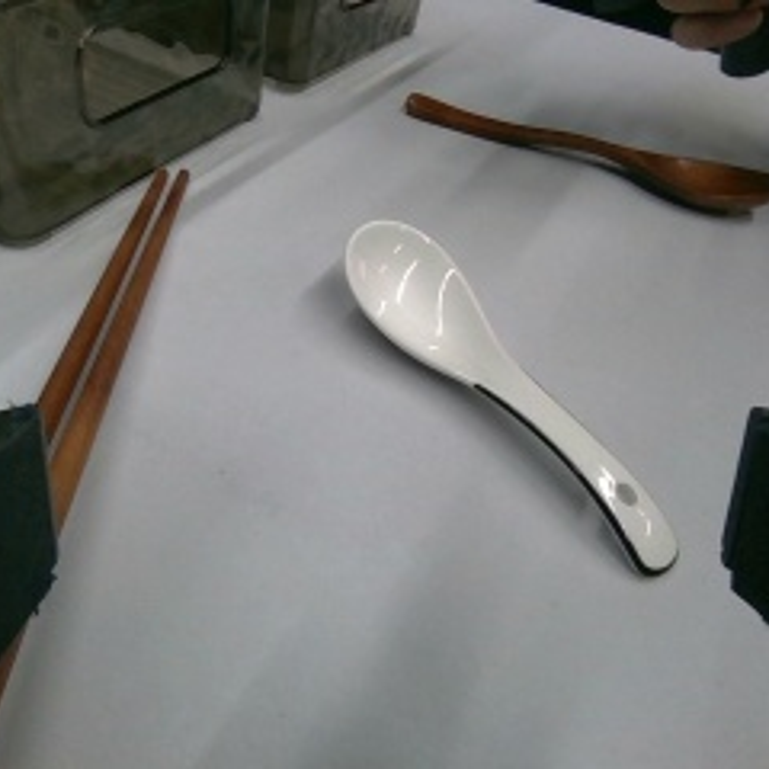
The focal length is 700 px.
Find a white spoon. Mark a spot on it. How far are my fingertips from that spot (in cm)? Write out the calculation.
Where the fingertips would meet: pixel (386, 430), depth ≈ 11.4 cm
White spoon: pixel (414, 296), depth ≈ 22.3 cm
Ahead = object depth − fingertip depth = 22.3 − 11.4 = 10.9 cm
Right of the fingertips ≈ 1.8 cm
Down from the fingertips ≈ -3.6 cm
Straight-line distance = √(ahead² + right² + down²) = √(10.9² + 1.8² + (-3.6)²) = 11.6 cm
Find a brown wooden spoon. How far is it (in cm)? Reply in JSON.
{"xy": [719, 187], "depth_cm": 31.8}
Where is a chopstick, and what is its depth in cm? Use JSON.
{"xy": [68, 437], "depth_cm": 17.1}
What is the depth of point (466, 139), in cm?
34.1
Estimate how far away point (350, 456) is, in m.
0.192
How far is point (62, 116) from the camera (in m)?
0.218
